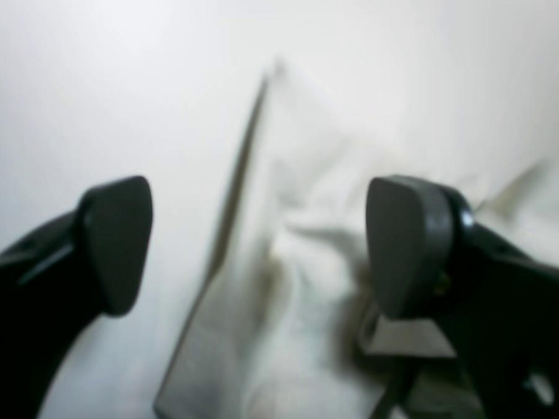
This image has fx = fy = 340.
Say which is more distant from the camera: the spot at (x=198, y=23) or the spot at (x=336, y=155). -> The spot at (x=336, y=155) is more distant.
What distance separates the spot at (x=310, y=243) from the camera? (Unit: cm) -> The depth is 20.4cm.
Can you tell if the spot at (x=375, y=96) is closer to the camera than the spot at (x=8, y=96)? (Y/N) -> N.
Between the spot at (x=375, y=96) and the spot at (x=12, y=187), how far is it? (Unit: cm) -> I get 20.1cm.
